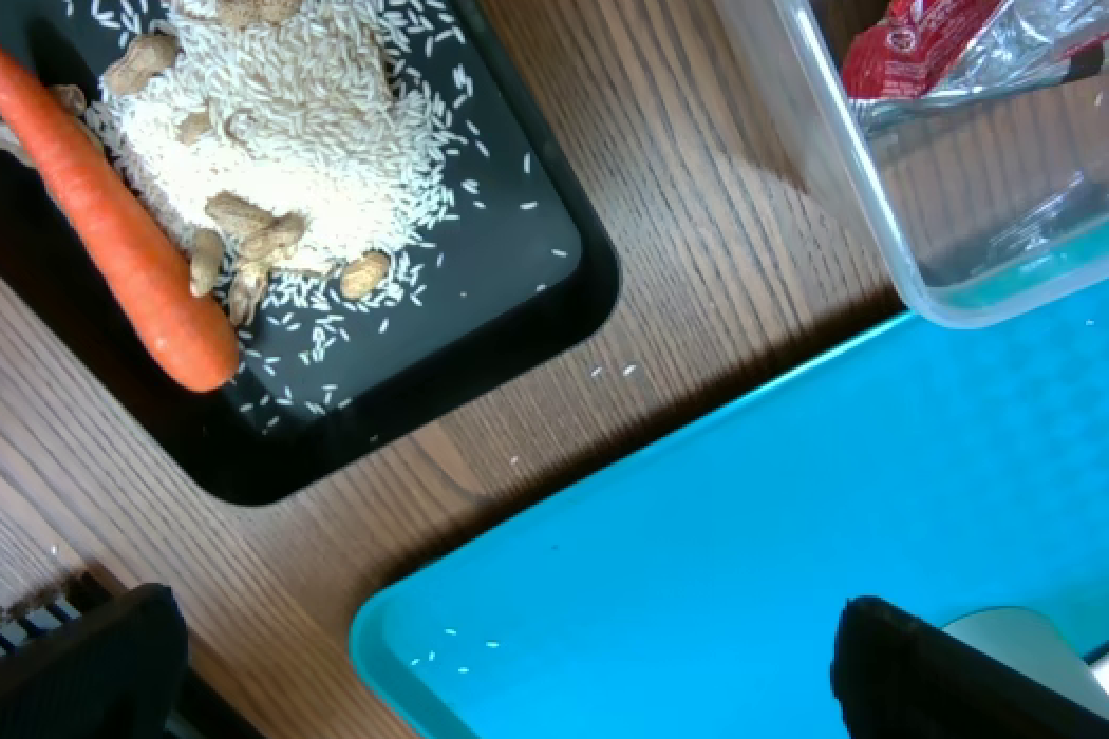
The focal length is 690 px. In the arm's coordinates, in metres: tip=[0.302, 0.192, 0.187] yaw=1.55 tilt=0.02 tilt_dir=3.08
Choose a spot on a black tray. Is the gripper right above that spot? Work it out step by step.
Black tray: at (516, 300)
Going straight down, the gripper lands at: (510, 255)
Offset right in the picture ≈ 0.002 m
Offset up in the picture ≈ -0.019 m
Picture right, in the arm's axes = (cos(yaw), sin(yaw)) = (cos(1.55), sin(1.55)) = (0.021, 1.000)
Picture up, in the arm's axes = (-sin(yaw), cos(yaw)) = (-1.000, 0.021)
Move = offset right × picture right + offset up × picture up = 0.002 × (0.021, 1.000) + (-0.019) × (-1.000, 0.021) = (0.019, 0.002) m
Goal = tip + move = (0.302, 0.192) + (0.019, 0.002) = (0.321, 0.194) m
Length of the move = √(0.019² + 0.002²) = 0.019 m
Lined up (within 0.02 m)? 0.019 < 0.02, so yes
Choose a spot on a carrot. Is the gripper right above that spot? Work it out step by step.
Carrot: at (178, 321)
Going straight down, the gripper lands at: (510, 255)
Offset right in the picture ≈ -0.124 m
Offset up in the picture ≈ -0.020 m
Picture right, in the arm's axes = (cos(yaw), sin(yaw)) = (cos(1.55), sin(1.55)) = (0.021, 1.000)
Picture up, in the arm's axes = (-sin(yaw), cos(yaw)) = (-1.000, 0.021)
Move = offset right × picture right + offset up × picture up = -0.124 × (0.021, 1.000) + (-0.020) × (-1.000, 0.021) = (0.017, -0.124) m
Goal = tip + move = (0.302, 0.192) + (0.017, -0.124) = (0.319, 0.068) m
Length of the move = √(0.017² + (-0.124)²) = 0.125 m
Lined up (within 0.02 m)? 0.125 ≥ 0.02, so no
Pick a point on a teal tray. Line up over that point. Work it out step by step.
Teal tray: at (943, 474)
Going straight down, the gripper lands at: (510, 255)
Offset right in the picture ≈ 0.199 m
Offset up in the picture ≈ -0.098 m
Picture right, in the arm's axes = (cos(yaw), sin(yaw)) = (cos(1.55), sin(1.55)) = (0.021, 1.000)
Picture up, in the arm's axes = (-sin(yaw), cos(yaw)) = (-1.000, 0.021)
Move = offset right × picture right + offset up × picture up = 0.199 × (0.021, 1.000) + (-0.098) × (-1.000, 0.021) = (0.102, 0.197) m
Goal = tip + move = (0.302, 0.192) + (0.102, 0.197) = (0.404, 0.389) m
Length of the move = √(0.102² + 0.197²) = 0.222 m
Already lined up (within 0.02 m)? 0.222 ≥ 0.02, so no
